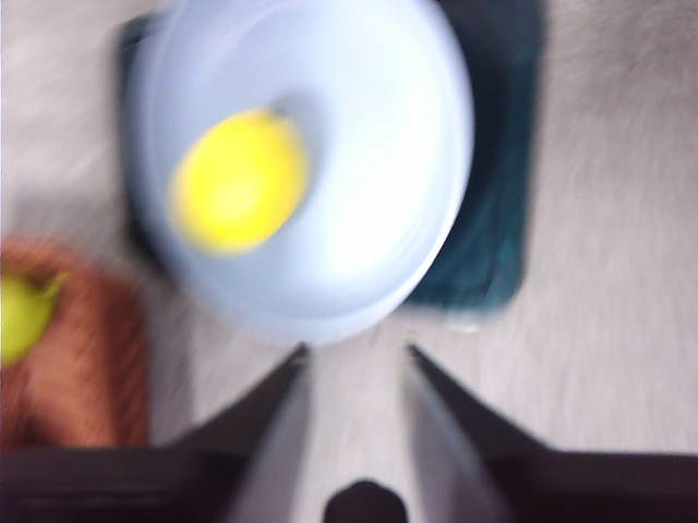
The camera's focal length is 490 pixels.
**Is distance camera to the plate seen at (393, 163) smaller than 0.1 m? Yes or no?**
no

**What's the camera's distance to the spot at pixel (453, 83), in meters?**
around 0.202 m

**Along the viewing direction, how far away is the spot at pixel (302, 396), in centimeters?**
around 10.6 cm

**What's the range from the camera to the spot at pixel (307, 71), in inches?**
around 9.8 in

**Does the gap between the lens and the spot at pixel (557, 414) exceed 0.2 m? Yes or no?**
yes

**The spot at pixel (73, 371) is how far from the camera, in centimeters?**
around 37.8 cm

